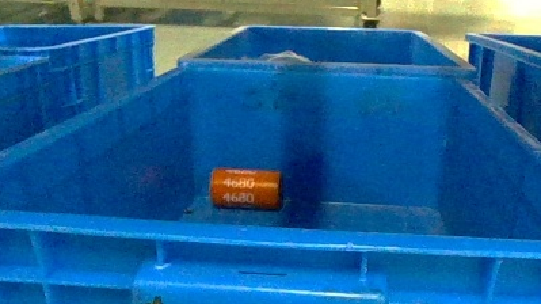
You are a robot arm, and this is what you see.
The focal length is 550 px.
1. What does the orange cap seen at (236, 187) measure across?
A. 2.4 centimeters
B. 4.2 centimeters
B. 4.2 centimeters
